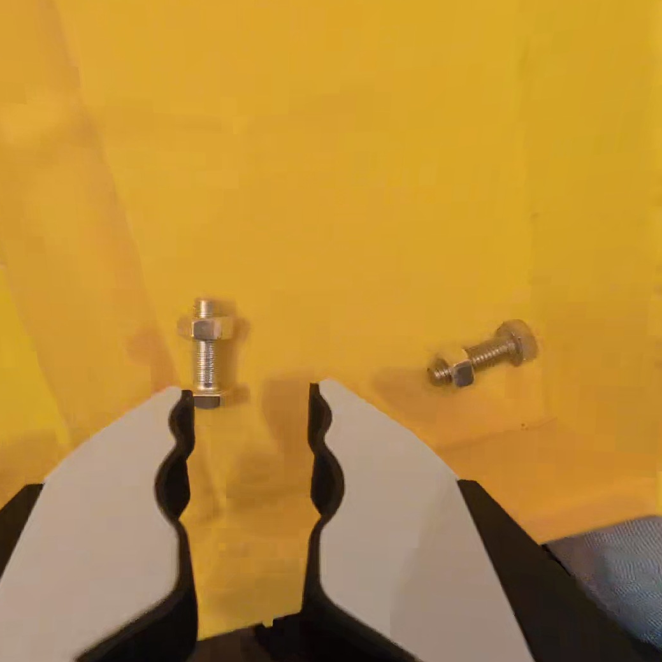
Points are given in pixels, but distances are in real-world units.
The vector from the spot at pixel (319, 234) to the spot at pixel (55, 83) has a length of 10cm.
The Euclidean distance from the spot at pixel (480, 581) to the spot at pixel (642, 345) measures 13cm.
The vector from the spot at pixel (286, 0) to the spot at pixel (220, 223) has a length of 7cm.
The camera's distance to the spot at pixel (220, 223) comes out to 18cm.
